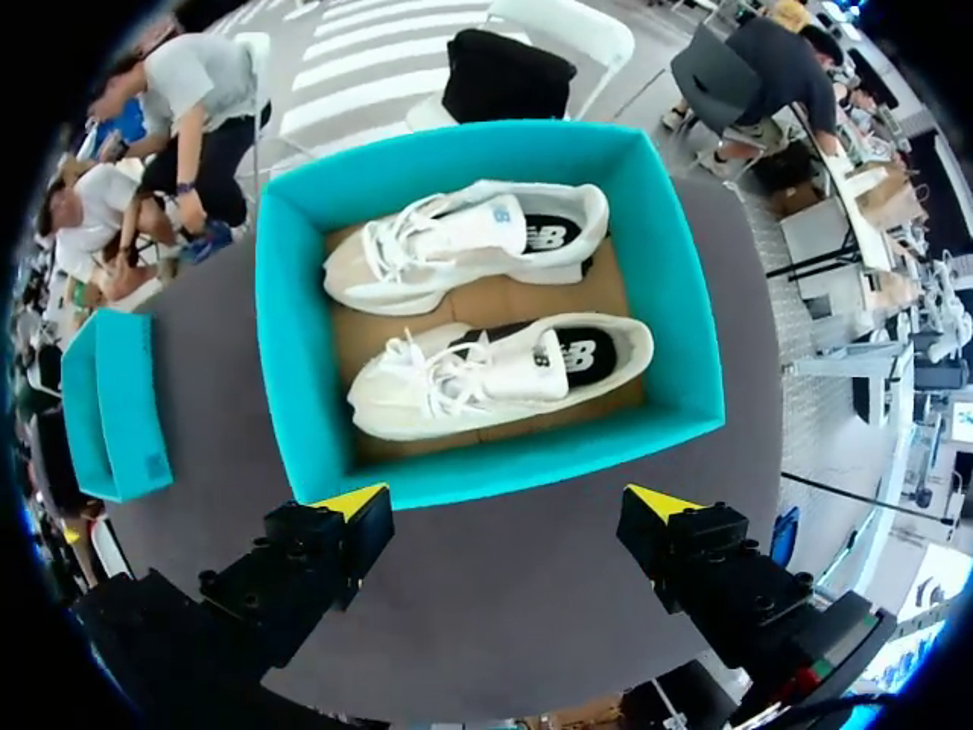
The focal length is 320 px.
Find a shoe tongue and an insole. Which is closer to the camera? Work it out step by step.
Shoe tongue: at (525, 373), depth: about 24.9 cm
Insole: at (589, 350), depth: about 31.3 cm
Comparison: 24.9 < 31.3
Answer: shoe tongue
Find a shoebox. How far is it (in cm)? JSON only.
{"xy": [643, 277], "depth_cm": 32.2}
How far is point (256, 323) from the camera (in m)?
0.319
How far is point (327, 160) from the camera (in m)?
0.197
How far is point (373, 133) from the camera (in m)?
1.062
